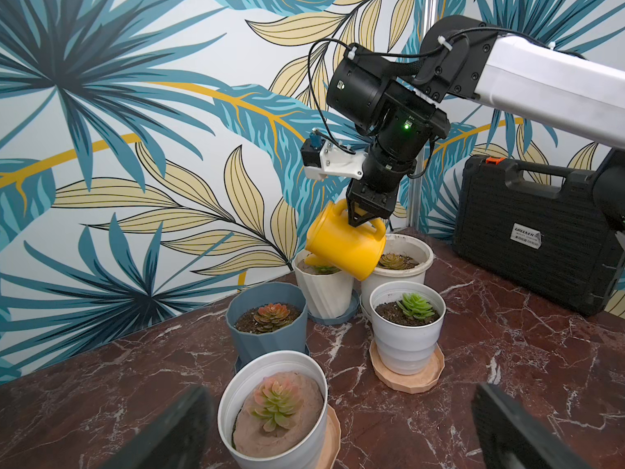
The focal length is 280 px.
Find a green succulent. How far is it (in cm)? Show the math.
Pixel: (277, 398)
Edge pixels: (253, 397), (295, 412)
Size in the image = √((295 − 253)² + (412 − 397)²) = 45 px
Actual size ≈ 5.4 cm
Depth = focal length × actual size / size in the image = 280 × 5.4 / 45 = 33.6 cm
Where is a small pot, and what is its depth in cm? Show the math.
Pixel: (405, 344)
Edge pixels: (371, 319), (438, 336)
Size in the image = √((438 − 371)² + (336 − 319)²) = 69 px
Actual size ≈ 11.1 cm
Depth = focal length × actual size / size in the image = 280 × 11.1 / 69 = 45.0 cm
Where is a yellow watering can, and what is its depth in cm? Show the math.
Pixel: (351, 248)
Edge pixels: (316, 219), (380, 255)
Size in the image = √((380 − 316)² + (255 − 219)²) = 73 px
Actual size ≈ 12.4 cm
Depth = focal length × actual size / size in the image = 280 × 12.4 / 73 = 47.6 cm
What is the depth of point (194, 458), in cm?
8.6
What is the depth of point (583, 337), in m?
0.56
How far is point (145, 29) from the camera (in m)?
0.50
